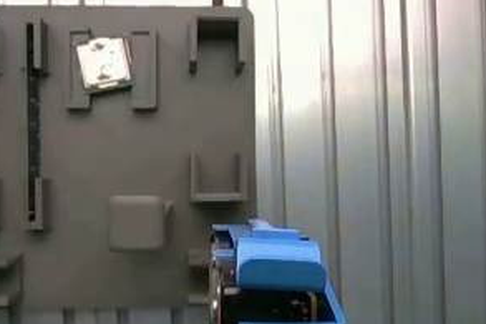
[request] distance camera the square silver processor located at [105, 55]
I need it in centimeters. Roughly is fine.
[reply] The square silver processor located at [105, 55] sits about 46cm away.
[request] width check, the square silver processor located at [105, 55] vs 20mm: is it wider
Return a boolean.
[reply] true
